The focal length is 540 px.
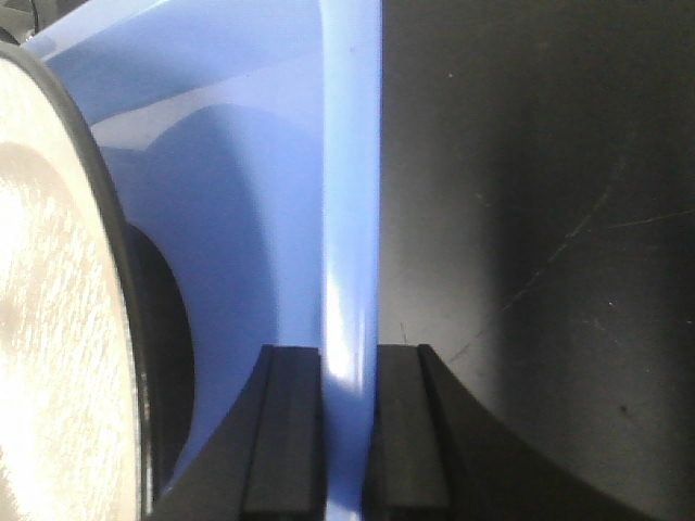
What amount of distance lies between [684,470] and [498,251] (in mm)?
154

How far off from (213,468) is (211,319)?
128 millimetres

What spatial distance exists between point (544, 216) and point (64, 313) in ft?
0.879

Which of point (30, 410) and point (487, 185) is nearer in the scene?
point (30, 410)

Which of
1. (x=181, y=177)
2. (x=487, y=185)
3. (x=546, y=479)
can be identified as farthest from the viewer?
(x=487, y=185)

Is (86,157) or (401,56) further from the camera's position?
(401,56)

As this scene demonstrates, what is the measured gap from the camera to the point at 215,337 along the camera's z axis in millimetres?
192

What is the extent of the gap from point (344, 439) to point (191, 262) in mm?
128

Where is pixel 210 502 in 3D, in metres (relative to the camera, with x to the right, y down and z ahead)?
(-0.016, 0.031, 0.064)

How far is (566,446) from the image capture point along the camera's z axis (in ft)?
1.055

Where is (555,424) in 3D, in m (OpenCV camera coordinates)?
(0.125, 0.110, 0.326)

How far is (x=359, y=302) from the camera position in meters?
0.094

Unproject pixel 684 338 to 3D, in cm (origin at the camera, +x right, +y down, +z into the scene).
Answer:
(17.5, 5.0, 28.1)

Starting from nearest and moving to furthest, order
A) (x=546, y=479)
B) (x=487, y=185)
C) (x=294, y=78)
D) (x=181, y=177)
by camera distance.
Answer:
1. (x=546, y=479)
2. (x=294, y=78)
3. (x=181, y=177)
4. (x=487, y=185)

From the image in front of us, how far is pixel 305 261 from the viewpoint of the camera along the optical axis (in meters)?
0.160

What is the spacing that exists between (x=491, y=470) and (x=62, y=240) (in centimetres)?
15.4

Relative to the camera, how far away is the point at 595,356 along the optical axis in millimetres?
311

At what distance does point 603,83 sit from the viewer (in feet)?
1.033

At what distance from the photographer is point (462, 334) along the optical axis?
369 millimetres

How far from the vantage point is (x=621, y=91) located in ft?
1.014

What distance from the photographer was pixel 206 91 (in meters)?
0.178

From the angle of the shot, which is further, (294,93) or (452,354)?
(452,354)

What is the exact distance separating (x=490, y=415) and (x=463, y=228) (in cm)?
29.8
